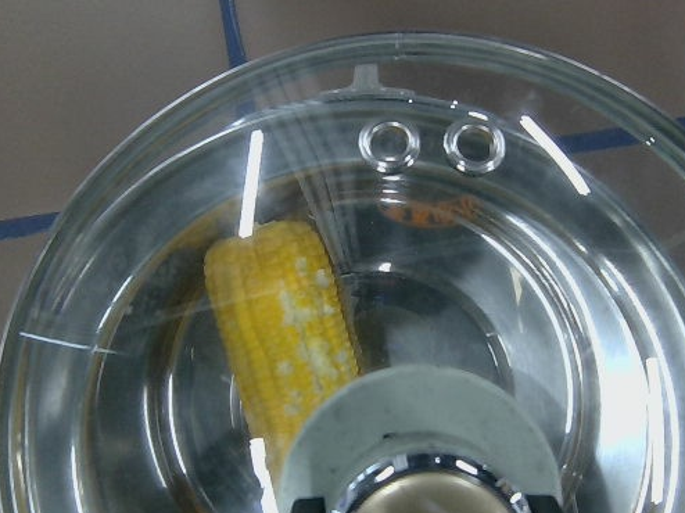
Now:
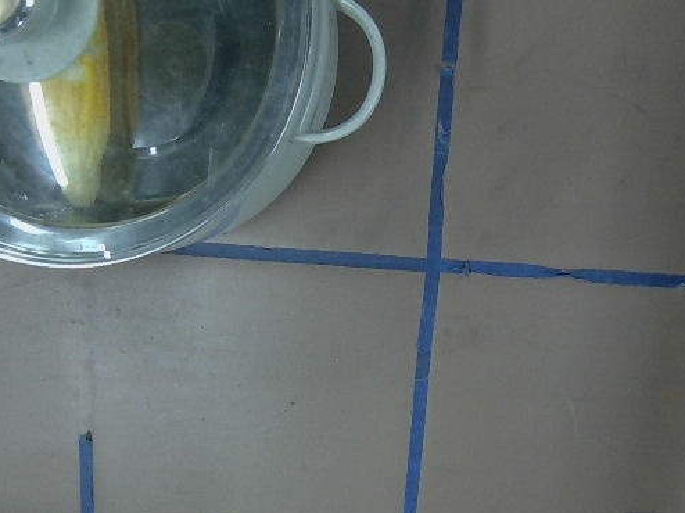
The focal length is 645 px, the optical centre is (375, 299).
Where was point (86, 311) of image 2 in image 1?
out of view
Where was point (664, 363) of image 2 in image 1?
out of view
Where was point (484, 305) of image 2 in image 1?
out of view
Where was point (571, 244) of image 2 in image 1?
out of view
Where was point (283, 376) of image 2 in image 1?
out of view
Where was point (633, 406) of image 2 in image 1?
out of view
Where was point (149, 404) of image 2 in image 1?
out of view
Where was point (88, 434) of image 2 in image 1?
out of view
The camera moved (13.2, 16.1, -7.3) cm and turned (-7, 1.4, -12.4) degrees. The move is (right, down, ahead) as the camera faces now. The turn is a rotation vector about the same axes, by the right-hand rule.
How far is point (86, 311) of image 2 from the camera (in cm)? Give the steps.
Same point in image 1: out of view, so can't triangulate
Estimated depth ~ 46.0 cm
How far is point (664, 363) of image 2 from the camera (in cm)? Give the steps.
Same point in image 1: out of view, so can't triangulate
Estimated depth ~ 46.2 cm
